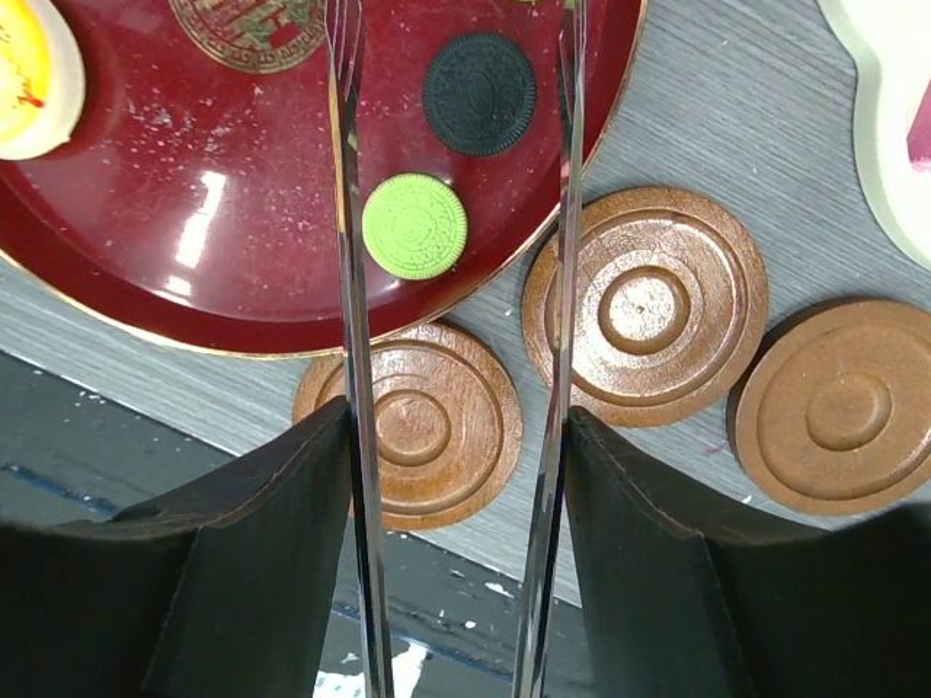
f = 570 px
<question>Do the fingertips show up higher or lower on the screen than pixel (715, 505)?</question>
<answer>Higher</answer>
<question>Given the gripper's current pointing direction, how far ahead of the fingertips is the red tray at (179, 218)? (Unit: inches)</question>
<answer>4.7 in</answer>
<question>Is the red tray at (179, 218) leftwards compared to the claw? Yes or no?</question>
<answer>Yes</answer>
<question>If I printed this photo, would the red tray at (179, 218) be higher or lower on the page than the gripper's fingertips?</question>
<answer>Higher</answer>
